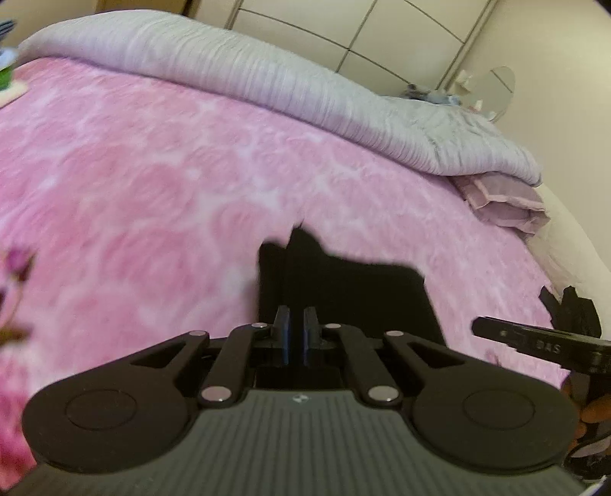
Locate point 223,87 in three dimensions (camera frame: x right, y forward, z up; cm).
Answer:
(-19.9, 63.4, 40.3)

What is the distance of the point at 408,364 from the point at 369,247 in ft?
1.250

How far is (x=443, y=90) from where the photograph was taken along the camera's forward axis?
5.972ft

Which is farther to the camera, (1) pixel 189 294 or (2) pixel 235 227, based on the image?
(2) pixel 235 227

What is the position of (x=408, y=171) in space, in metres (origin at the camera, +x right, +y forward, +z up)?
(0.342, 0.835, 0.230)

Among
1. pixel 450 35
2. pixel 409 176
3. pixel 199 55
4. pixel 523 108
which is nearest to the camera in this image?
pixel 199 55

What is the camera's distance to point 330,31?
1696mm

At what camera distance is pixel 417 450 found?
41 mm

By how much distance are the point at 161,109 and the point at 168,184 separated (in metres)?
0.271

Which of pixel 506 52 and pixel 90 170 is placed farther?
pixel 506 52

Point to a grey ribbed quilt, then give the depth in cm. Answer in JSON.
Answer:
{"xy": [267, 76], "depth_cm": 64.8}

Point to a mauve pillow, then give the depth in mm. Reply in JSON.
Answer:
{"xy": [504, 202], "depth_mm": 895}

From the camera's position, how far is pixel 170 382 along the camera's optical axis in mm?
60

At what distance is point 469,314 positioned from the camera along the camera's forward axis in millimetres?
424

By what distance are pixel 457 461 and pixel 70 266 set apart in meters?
0.288

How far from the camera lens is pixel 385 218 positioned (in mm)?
544

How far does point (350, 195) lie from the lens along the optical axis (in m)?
0.553

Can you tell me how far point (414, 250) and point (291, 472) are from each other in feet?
1.689

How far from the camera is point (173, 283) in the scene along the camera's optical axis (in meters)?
0.244
